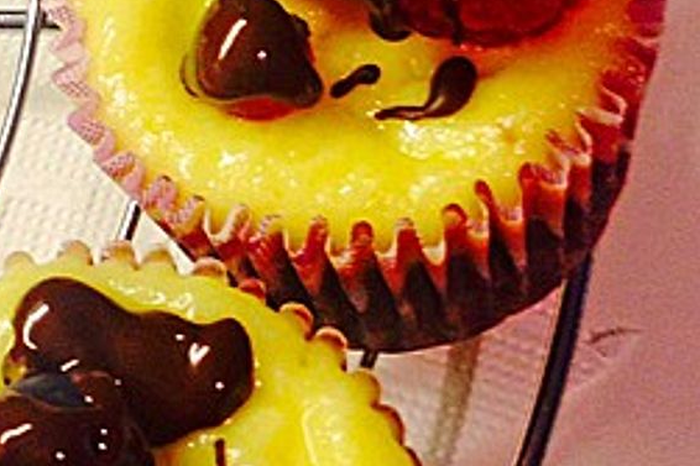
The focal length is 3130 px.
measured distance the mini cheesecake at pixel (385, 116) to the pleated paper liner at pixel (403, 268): 1.5cm
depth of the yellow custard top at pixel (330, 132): 31.0cm
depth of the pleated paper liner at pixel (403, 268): 31.2cm
